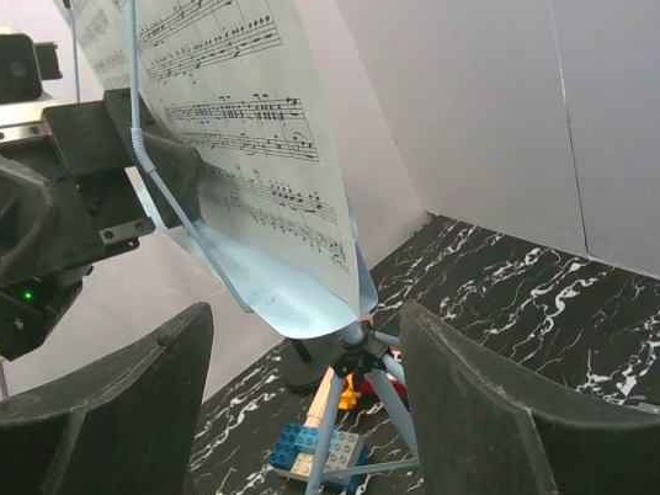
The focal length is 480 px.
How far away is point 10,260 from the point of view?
0.755 feet

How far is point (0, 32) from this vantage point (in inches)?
11.05

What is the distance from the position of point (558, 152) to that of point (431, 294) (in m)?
0.32

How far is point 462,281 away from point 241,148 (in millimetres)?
712

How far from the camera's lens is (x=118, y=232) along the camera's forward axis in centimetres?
28.8

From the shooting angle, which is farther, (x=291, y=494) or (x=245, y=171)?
(x=291, y=494)

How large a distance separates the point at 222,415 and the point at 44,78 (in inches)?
27.19

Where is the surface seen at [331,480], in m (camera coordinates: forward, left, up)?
(0.631, -0.002, -0.307)

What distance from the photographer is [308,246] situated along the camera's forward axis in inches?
8.59

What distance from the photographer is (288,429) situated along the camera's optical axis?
2.336ft

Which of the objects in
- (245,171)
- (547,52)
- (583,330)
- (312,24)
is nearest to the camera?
(245,171)

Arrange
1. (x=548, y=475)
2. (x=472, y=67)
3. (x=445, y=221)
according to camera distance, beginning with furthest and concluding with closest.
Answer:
(x=445, y=221) > (x=472, y=67) > (x=548, y=475)

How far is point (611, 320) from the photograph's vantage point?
0.68 meters

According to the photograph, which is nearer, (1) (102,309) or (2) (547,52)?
(2) (547,52)

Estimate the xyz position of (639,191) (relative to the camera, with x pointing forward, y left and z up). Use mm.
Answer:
(647, -407, 74)

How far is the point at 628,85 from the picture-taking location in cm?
57.5

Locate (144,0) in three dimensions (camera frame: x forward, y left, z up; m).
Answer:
(0.234, 0.092, 0.122)

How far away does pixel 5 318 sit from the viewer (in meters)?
0.36

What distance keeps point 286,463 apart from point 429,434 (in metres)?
0.63

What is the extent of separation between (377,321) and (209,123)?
2.244 feet

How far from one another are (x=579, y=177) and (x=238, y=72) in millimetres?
662

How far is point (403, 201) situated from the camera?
1097 mm

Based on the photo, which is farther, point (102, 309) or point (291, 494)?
point (102, 309)
